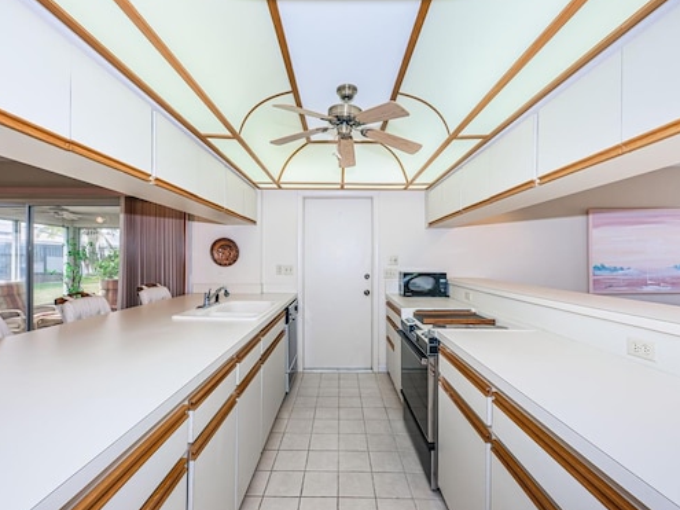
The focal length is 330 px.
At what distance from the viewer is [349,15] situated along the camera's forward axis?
145 cm

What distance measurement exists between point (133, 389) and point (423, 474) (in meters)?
1.91

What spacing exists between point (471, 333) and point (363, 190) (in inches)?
95.2

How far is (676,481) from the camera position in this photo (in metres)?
0.64

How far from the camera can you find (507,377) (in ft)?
3.93

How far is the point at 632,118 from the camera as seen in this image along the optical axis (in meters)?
1.16

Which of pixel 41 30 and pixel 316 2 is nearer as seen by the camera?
pixel 41 30

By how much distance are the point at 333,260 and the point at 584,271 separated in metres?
2.79

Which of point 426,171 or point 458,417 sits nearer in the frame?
point 458,417

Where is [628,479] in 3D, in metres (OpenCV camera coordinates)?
(0.58, 0.45, 0.68)

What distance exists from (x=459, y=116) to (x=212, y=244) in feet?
9.84

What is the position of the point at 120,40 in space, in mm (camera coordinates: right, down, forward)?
(-880, -859, 1301)

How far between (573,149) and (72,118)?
6.58ft

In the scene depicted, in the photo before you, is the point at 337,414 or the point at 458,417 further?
the point at 337,414

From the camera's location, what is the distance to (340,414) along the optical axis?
295 cm

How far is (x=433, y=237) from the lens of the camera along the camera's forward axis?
397cm

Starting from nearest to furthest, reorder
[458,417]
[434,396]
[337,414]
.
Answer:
[458,417] < [434,396] < [337,414]

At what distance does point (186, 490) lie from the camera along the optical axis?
113cm

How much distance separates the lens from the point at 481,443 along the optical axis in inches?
52.9

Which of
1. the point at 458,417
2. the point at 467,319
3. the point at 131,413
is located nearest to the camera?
the point at 131,413

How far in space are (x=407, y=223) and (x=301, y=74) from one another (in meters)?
2.43

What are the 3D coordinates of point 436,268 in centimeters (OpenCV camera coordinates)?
(114, 16, 396)

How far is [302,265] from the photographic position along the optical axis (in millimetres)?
4019
